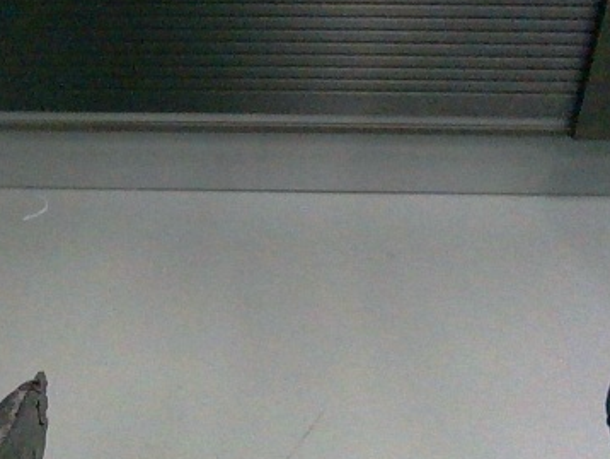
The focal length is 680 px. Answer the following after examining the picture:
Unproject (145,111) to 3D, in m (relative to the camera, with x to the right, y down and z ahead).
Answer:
(-0.303, -0.224, 1.287)

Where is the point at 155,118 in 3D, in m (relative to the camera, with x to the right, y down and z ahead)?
(-0.286, -0.213, 1.298)

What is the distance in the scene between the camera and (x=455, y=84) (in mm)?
1284

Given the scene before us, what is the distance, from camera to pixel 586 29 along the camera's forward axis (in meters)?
1.223

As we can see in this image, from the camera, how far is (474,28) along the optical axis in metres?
1.236

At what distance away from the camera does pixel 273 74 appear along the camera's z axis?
1.262 meters

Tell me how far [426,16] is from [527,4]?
17.1cm

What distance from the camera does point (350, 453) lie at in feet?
2.793

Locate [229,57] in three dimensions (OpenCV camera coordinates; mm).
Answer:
(-138, -311, 1234)

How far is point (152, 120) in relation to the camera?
4.260 ft

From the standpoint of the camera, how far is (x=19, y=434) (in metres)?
0.087

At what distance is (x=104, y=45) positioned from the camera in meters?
1.232

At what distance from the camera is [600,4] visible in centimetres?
120.1
